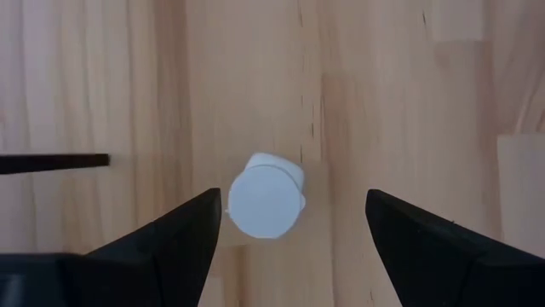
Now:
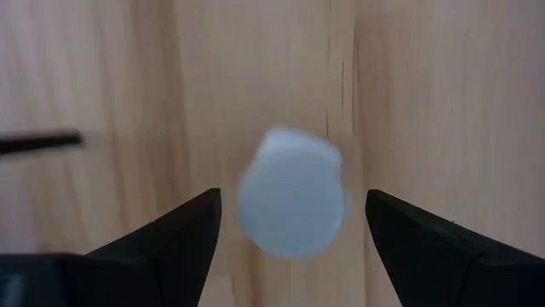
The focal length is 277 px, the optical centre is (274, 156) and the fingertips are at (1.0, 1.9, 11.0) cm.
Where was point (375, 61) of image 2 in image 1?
[338, 109]
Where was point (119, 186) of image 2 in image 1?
[135, 199]
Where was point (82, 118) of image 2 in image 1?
[111, 144]
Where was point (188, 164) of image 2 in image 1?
[191, 181]
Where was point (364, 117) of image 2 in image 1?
[329, 147]
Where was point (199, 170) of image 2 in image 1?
[199, 186]
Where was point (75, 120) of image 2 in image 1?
[106, 146]
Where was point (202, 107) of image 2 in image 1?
[205, 137]
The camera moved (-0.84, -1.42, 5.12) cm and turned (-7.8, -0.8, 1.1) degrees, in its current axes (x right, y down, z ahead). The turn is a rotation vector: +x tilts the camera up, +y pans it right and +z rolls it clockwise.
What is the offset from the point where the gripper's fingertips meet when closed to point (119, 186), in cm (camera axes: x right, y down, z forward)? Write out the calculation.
Same point in image 1: (135, 199)
Lens distortion: small
Corrected for the turn = (135, 199) rotated by (7.8, 0.8, -1.1) degrees = (142, 163)
Shift in x = 142 - 119 = 23 px
Pixels from centre = 142 - 274 = -132 px
Depth = (focal length × move right - pixels from centre × move ahead) / shift = (277 × (-0.84) - (-132) × 5.12) / 23 = (-232.68 - (-675.84)) / 23 = 443.16 / 23 = 19.3 cm
Right of the camera = (x - centre x) × depth / focal length = (119 - 274) × 19.3 / 277 = -10.8 cm
Down from the camera = (y - centre y) × depth / focal length = (186 - 156) × 19.3 / 277 = 2.1 cm
Offset = (right, down, depth) - fingertips = (-10.8, 2.1, 19.3) - (1.0, 1.9, 11.0) = (-11.8, 0.2, 8.3) cm
Would the fingertips close on that exact spot? no
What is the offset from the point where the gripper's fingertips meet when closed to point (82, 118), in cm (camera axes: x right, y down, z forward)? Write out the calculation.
Same point in image 1: (111, 144)
Lens distortion: small
Corrected for the turn = (111, 144) rotated by (7.8, 0.8, -1.1) degrees = (113, 109)
Shift in x = 113 - 82 = 31 px
Pixels from centre = 113 - 274 = -161 px
Depth = (focal length × move right - pixels from centre × move ahead) / shift = (277 × (-0.84) - (-161) × 5.12) / 31 = (-232.68 - (-824.32)) / 31 = 591.64 / 31 = 19.1 cm
Right of the camera ≈ -13.4 cm
Down from the camera ≈ -2.7 cm
Offset = (right, down, depth) - fingertips = (-13.4, -2.7, 19.1) - (1.0, 1.9, 11.0) = (-14.4, -4.6, 8.1) cm
Would the fingertips close on that exact spot? no
